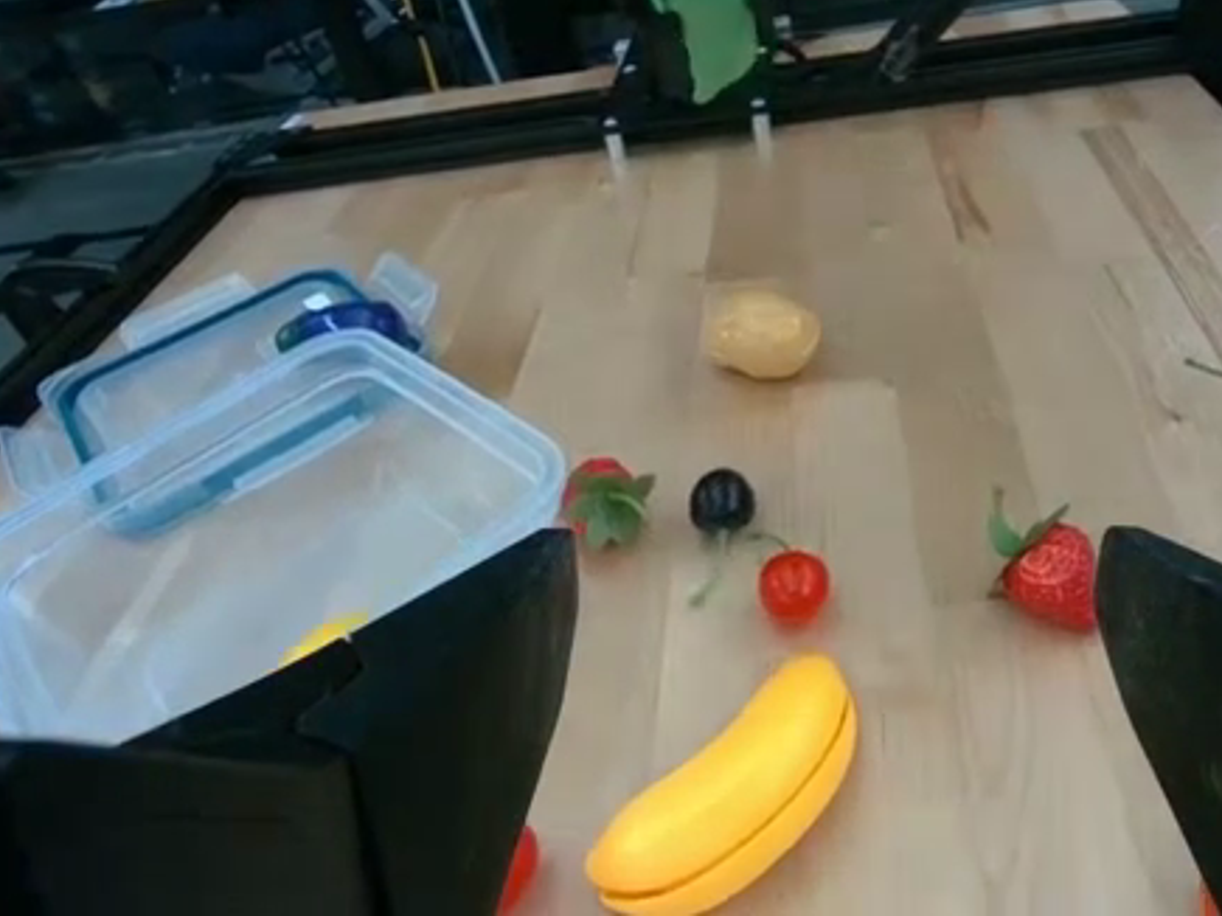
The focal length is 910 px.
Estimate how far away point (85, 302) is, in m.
0.562
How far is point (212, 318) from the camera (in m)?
0.534
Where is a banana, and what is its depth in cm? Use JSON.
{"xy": [717, 819], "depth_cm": 24.0}
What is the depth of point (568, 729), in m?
0.300
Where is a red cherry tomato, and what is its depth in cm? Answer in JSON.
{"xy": [793, 577], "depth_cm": 31.2}
